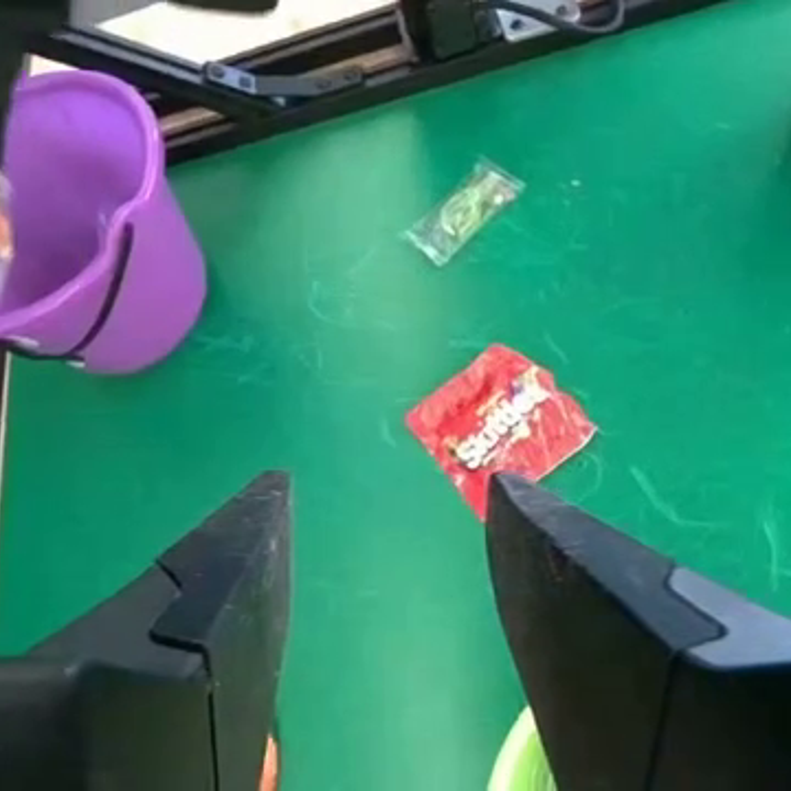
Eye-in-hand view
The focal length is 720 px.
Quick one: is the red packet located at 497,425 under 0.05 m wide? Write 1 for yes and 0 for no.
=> 0
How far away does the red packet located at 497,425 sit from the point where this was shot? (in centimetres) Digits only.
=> 39
